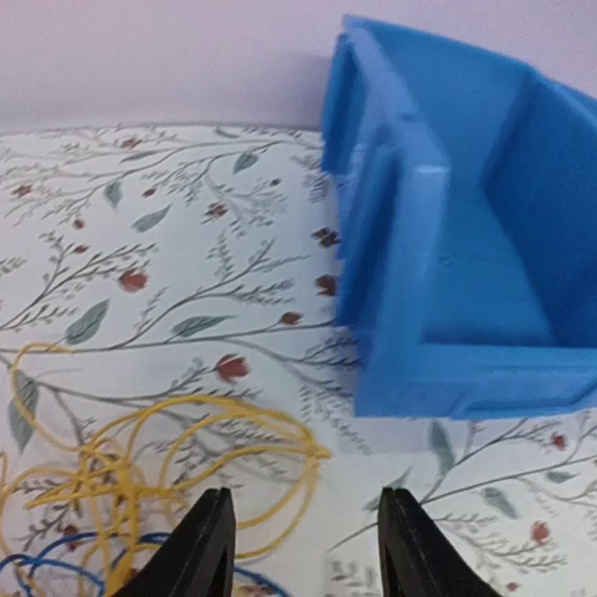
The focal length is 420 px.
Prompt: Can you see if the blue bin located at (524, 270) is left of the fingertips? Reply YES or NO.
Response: NO

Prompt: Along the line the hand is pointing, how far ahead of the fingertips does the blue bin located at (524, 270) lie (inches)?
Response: 7.2 in forward.

